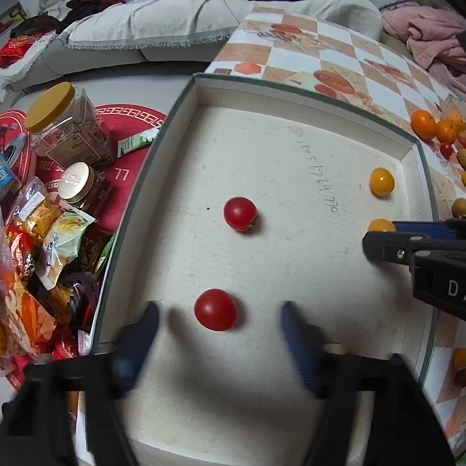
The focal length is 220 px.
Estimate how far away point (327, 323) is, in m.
0.125
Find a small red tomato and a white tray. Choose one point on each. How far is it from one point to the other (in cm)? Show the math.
Small red tomato: pixel (214, 308), depth ~ 11.1 cm
White tray: pixel (214, 400), depth ~ 11.8 cm
Gap across the image ~ 6.6 cm
Depth gap = 11.8 - 11.1 = 0.7 cm
Distance = sqrt(gap across the image**2 + depth gap**2) = sqrt(6.6**2 + 0.7**2) = 6.6 cm
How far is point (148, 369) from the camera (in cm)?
12.4
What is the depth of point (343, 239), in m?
0.138
